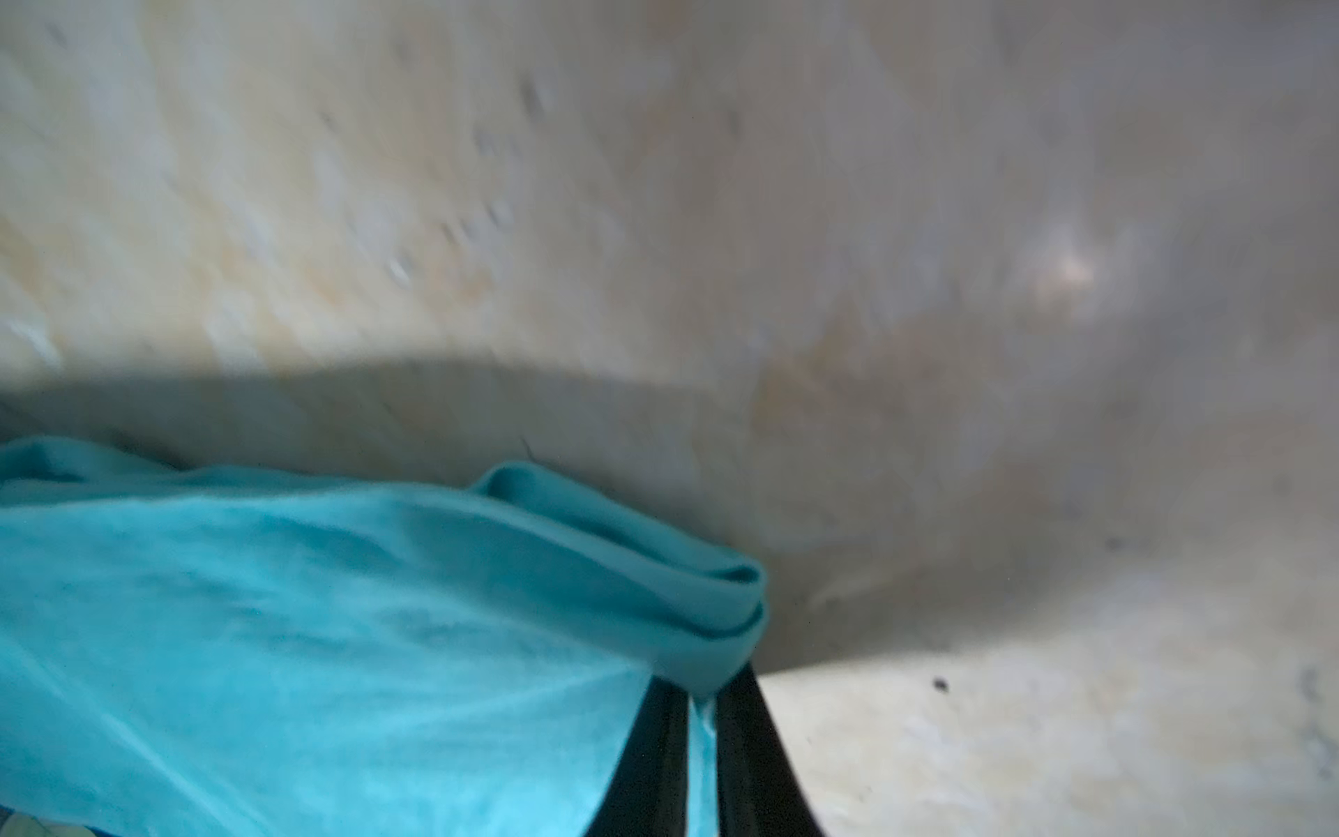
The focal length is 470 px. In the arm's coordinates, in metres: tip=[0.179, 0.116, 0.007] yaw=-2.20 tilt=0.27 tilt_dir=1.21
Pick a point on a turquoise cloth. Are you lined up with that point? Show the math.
Turquoise cloth: pixel (290, 655)
Where the gripper would land: (683, 669)
Error right in the picture ≈ -0.081 m
Error up in the picture ≈ 0.001 m
Picture right, in the arm's axes = (cos(yaw), sin(yaw)) = (cos(-2.20), sin(-2.20)) = (-0.589, -0.808)
Picture up, in the arm's axes = (-sin(yaw), cos(yaw)) = (0.808, -0.589)
Move = error right × picture right + error up × picture up = -0.081 × (-0.589, -0.808) + 0.001 × (0.808, -0.589) = (0.049, 0.065) m
Target = tip + move = (0.179, 0.116) + (0.049, 0.065) = (0.228, 0.181) m
Distance to move = √(0.049² + 0.065²) = 0.081 m
Lined up (within 0.02 m)? 0.081 ≥ 0.02, so no
